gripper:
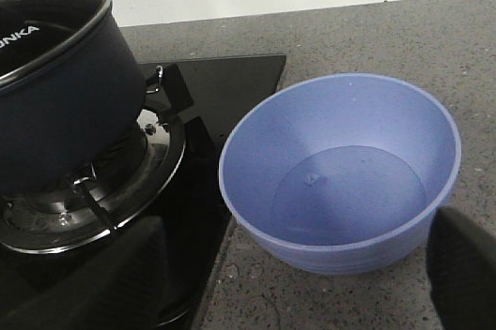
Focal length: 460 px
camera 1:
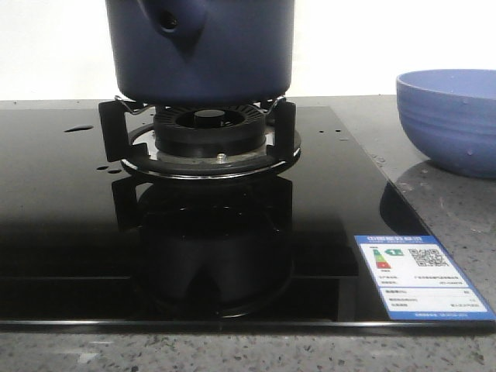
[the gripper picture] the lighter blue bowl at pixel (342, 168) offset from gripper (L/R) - Right 35 millimetres.
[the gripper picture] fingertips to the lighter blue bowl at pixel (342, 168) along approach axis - 214 millimetres.
